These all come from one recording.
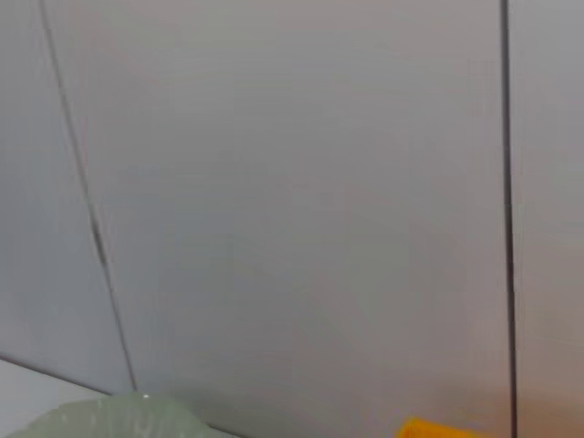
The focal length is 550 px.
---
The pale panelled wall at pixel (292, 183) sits 16.3 in from the camera.
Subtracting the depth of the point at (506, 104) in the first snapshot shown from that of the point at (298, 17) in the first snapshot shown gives 1.9 in.
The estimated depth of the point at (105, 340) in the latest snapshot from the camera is 24.5 in.
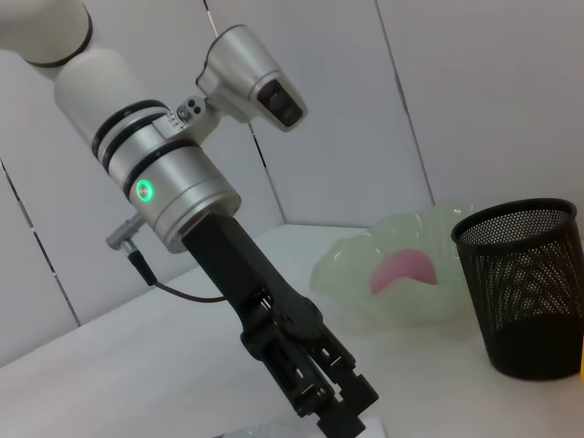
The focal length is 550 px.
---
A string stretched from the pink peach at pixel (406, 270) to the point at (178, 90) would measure 22.4 in.
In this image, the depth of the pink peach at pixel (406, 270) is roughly 21.7 in.
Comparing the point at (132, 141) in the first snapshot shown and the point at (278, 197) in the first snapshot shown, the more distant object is the point at (132, 141) in the first snapshot shown.
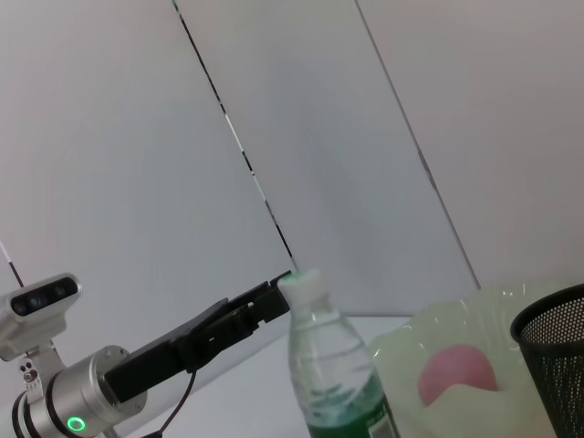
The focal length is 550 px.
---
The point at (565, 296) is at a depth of 14.5 in.
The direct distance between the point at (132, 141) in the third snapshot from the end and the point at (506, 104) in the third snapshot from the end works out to 12.4 in.
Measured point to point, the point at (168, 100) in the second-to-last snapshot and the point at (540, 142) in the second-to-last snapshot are 23.9 in apart.
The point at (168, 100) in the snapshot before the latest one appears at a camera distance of 36.9 in.
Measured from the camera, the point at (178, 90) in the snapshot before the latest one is 37.1 in away.
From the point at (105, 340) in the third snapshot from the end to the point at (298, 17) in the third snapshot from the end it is 16.9 in.
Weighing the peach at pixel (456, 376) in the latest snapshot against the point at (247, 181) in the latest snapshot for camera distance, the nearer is the peach at pixel (456, 376) in the latest snapshot.
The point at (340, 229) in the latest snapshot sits 32.9 in from the camera.
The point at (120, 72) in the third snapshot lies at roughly 34.4 in from the camera.
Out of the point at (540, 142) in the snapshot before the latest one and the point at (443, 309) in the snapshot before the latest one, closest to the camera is the point at (443, 309) in the snapshot before the latest one.
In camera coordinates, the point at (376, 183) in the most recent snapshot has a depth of 28.5 in.
